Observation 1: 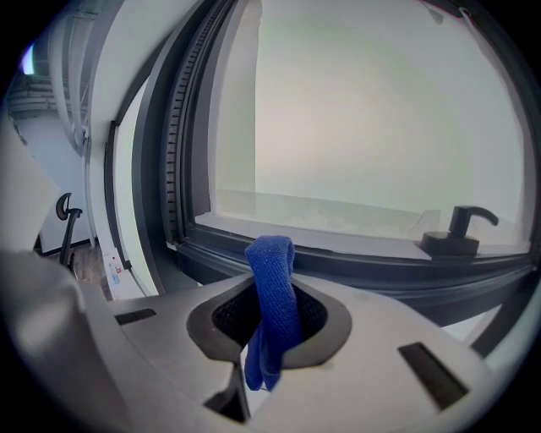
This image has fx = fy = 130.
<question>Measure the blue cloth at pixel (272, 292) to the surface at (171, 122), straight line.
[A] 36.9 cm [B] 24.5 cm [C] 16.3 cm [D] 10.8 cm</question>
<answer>[B]</answer>
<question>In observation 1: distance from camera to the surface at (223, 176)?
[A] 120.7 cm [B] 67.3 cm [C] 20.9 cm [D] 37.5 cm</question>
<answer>[C]</answer>
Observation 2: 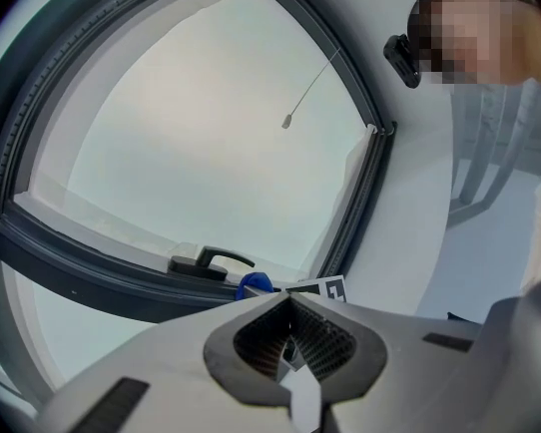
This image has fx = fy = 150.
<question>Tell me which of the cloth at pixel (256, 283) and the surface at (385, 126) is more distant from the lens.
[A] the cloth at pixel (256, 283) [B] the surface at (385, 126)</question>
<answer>[B]</answer>
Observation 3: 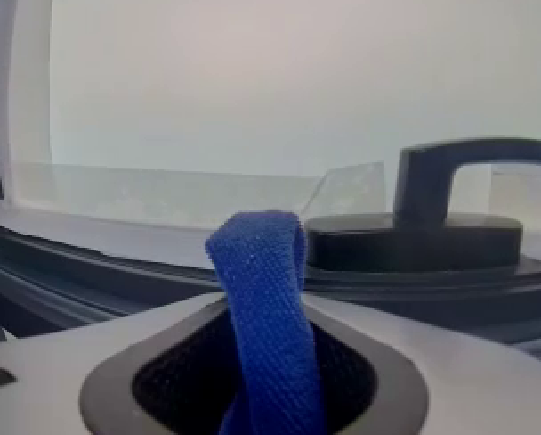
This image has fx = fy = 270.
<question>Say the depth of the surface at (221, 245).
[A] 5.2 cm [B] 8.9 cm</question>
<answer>[B]</answer>
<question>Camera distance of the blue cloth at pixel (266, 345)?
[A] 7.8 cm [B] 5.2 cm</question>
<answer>[A]</answer>
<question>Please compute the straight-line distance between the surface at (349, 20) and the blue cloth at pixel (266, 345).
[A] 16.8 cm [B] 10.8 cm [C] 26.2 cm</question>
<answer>[A]</answer>
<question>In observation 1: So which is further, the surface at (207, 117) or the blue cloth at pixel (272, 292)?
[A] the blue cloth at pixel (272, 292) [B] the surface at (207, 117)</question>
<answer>[B]</answer>
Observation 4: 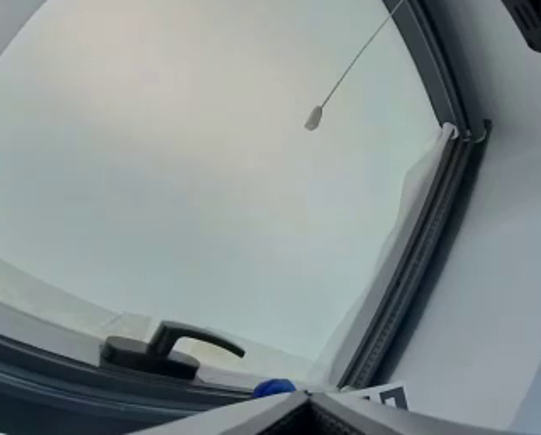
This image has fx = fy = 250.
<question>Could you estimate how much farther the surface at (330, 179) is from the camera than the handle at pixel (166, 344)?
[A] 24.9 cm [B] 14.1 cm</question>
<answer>[B]</answer>
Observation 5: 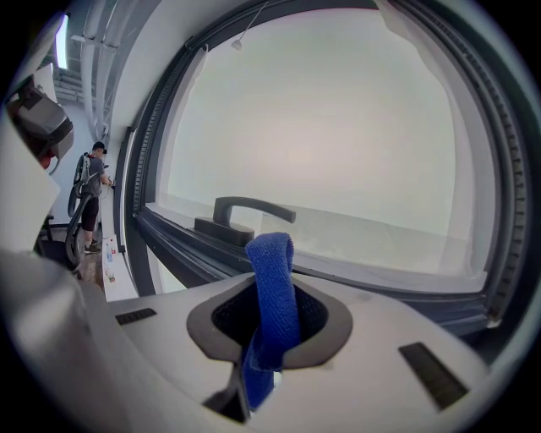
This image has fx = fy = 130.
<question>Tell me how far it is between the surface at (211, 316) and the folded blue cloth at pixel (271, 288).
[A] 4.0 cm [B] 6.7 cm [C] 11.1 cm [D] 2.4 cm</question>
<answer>[A]</answer>
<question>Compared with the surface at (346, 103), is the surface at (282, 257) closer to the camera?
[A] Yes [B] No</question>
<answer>[A]</answer>
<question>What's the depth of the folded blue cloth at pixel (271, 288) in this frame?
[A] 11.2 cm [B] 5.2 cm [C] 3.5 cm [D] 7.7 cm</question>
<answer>[D]</answer>
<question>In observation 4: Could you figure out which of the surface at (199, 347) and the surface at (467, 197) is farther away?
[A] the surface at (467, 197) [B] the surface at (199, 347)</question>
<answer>[A]</answer>
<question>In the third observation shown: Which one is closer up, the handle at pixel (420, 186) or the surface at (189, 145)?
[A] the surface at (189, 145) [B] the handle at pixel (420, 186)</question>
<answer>[B]</answer>
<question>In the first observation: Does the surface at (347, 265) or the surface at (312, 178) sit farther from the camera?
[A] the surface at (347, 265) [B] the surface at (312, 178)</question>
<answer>[B]</answer>
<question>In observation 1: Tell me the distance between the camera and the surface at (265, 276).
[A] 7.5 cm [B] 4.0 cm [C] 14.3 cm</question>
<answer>[A]</answer>
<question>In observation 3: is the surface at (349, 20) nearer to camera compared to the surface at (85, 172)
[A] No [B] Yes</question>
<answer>[B]</answer>
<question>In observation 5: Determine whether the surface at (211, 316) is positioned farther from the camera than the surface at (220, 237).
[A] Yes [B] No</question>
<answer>[B]</answer>
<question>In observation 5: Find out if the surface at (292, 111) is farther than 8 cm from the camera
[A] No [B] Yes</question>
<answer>[B]</answer>
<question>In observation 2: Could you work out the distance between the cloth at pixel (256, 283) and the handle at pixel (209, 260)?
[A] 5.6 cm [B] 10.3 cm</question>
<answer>[B]</answer>
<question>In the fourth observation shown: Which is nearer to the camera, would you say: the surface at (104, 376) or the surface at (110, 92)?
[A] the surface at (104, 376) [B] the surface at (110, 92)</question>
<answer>[A]</answer>
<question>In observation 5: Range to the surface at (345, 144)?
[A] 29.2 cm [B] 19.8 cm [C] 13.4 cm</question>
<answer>[C]</answer>
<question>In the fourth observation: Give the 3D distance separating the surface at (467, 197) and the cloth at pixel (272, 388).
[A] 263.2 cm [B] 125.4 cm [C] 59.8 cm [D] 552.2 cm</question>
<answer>[C]</answer>
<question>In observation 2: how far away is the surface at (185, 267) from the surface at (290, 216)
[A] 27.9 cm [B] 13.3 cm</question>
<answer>[A]</answer>
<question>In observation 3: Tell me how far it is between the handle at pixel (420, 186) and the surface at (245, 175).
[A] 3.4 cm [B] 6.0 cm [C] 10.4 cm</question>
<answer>[C]</answer>
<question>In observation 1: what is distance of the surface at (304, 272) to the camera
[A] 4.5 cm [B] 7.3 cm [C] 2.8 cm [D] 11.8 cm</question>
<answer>[D]</answer>
